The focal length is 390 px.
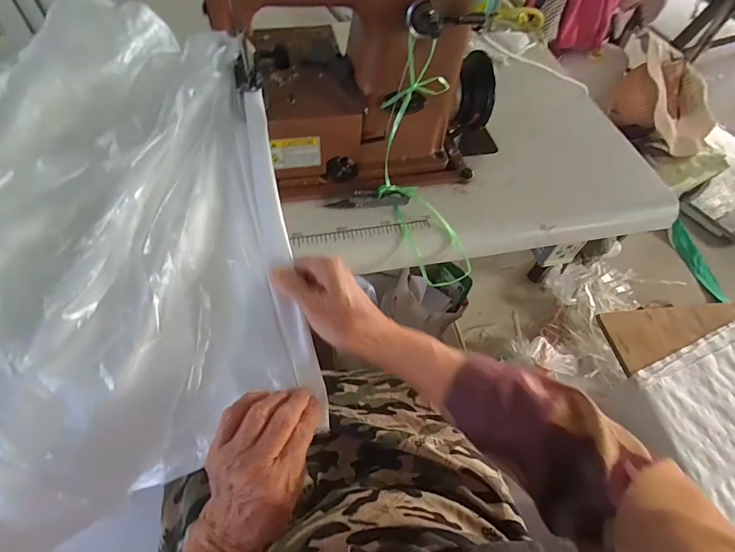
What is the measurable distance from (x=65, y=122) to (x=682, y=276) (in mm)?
1778

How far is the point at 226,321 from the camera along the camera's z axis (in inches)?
14.09

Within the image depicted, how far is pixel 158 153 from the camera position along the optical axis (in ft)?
1.260

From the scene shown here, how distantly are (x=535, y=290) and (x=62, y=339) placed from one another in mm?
1298

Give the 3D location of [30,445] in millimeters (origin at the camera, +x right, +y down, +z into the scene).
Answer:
(-261, 131, 306)

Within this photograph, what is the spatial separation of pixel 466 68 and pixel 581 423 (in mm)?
425

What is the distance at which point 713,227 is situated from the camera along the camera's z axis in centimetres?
147.4

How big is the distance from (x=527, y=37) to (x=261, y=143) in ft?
1.897

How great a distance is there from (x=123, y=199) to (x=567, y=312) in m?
1.210

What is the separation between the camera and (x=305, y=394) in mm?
346

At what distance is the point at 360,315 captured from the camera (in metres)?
0.327

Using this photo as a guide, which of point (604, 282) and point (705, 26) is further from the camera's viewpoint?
point (705, 26)

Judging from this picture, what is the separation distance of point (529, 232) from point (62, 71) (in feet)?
1.883

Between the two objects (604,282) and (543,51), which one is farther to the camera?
(604,282)

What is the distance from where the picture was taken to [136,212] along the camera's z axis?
0.371 m

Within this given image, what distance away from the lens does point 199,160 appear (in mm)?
385

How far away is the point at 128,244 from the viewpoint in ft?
1.208

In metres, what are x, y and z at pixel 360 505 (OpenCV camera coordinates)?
(-0.008, 0.242, 0.416)

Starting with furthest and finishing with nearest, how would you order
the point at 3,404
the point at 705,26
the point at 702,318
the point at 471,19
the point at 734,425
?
the point at 705,26 → the point at 702,318 → the point at 734,425 → the point at 471,19 → the point at 3,404

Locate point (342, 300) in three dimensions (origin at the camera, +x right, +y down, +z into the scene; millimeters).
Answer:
(-21, 21, 330)

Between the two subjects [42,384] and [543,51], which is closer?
[42,384]

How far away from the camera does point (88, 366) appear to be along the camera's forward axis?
0.326 m

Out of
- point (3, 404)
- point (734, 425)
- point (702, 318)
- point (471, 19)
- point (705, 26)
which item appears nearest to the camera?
point (3, 404)
